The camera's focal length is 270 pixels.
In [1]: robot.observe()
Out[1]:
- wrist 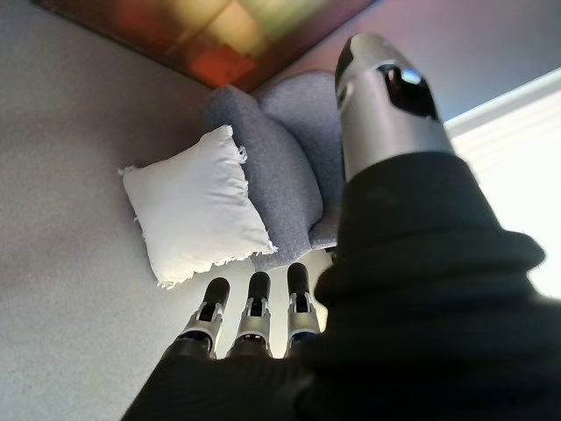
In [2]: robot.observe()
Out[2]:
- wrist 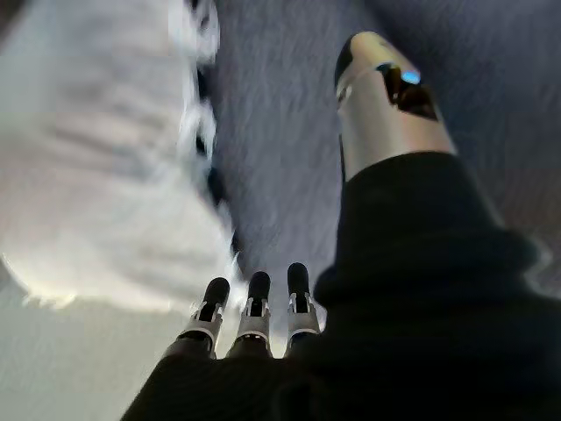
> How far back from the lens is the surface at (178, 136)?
22.0cm
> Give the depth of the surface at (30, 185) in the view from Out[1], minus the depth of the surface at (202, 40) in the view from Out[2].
36.3cm
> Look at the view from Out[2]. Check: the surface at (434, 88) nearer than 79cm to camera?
Yep
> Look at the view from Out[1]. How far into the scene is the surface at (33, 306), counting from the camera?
53.5cm
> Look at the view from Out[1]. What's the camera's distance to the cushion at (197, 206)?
71.5cm
